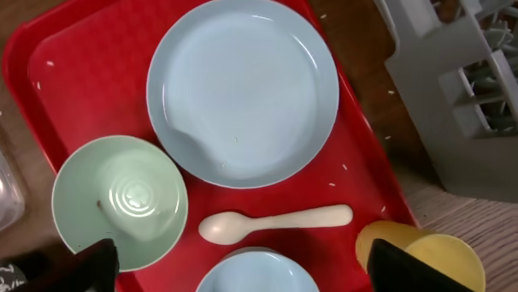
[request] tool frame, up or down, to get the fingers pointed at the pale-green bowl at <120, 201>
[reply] down
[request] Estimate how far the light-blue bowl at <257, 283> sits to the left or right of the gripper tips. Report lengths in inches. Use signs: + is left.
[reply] -0.5
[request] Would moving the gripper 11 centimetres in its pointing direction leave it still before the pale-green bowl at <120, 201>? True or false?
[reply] True
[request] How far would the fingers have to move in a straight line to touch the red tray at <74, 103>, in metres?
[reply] 0.269
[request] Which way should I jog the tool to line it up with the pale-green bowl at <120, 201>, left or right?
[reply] left
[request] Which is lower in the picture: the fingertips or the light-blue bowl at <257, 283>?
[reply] The light-blue bowl at <257, 283>
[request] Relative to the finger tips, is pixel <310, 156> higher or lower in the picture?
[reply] Higher
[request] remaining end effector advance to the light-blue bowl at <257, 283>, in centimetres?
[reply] 12.9
